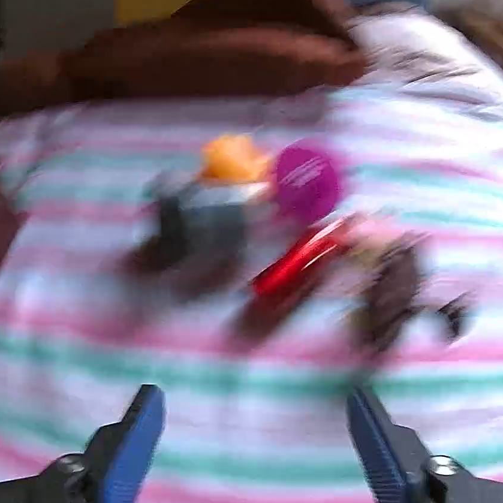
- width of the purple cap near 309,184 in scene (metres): 0.046
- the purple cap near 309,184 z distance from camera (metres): 0.241
